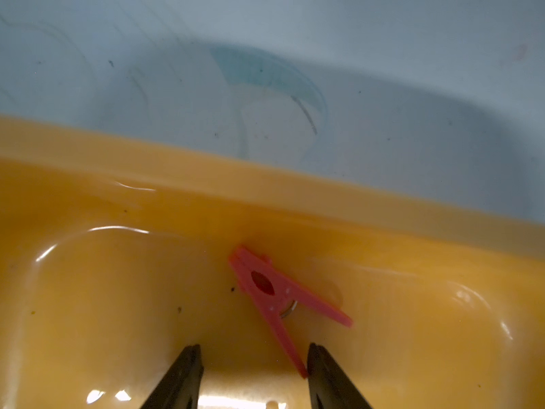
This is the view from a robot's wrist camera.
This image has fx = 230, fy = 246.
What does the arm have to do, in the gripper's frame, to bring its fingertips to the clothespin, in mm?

Right: 7 mm / up: 18 mm / forward: 11 mm.

